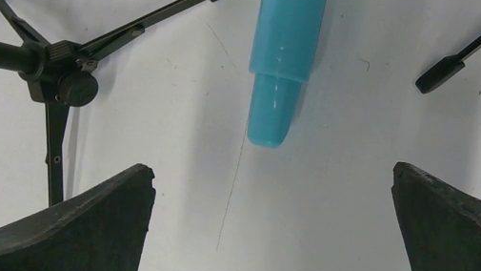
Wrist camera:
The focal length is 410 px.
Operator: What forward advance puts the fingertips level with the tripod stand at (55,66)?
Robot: 95 millimetres
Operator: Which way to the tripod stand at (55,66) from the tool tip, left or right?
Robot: Left
